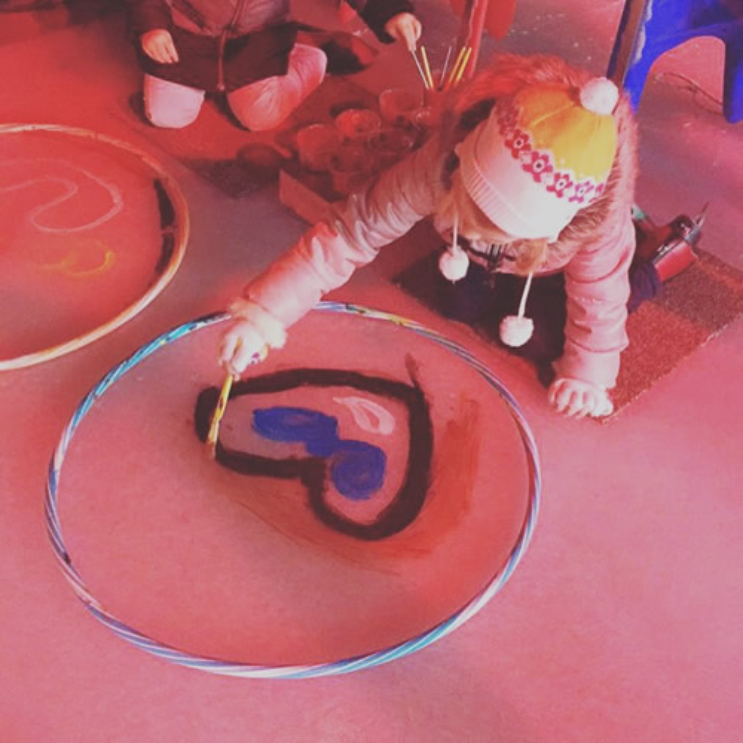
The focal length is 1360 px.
is the paintbrush at x=223, y=404 more distant from the lens than pixel x=299, y=208 -> No.
Estimate the camera's range to the blue and white hula hoop at x=314, y=667. -> 1.89 m or so.
How far into the scene is pixel x=663, y=390, counting from the camera? -> It's roughly 2.39 m from the lens.
From the camera's point of view, which is nearer: pixel x=86, y=286 or pixel x=6, y=620? -> Pixel x=6, y=620 is nearer.
Distance from the blue and white hula hoop at x=314, y=667 to pixel x=299, y=208? -> My estimate is 1.08 m.
Let me check the distance from pixel x=6, y=620 to the paintbrush at x=223, y=404. -> Close to 0.47 m.
